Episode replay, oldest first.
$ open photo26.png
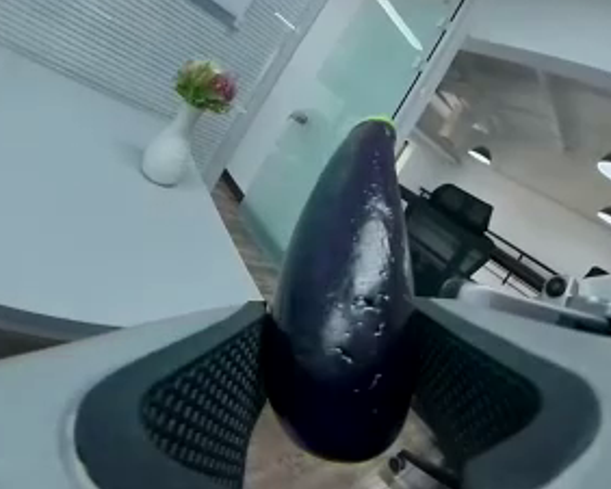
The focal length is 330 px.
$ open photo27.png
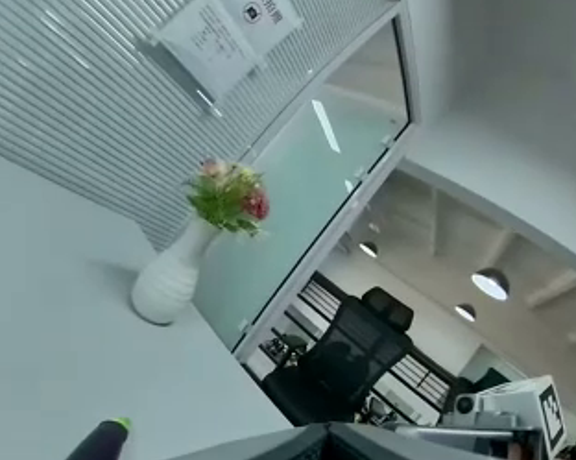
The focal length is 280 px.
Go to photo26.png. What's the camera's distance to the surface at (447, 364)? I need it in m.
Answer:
0.10 meters
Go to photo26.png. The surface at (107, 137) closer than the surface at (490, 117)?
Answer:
yep
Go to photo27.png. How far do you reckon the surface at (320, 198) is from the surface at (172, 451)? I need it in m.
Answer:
1.86 meters
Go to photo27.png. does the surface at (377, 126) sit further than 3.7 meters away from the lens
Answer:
nope
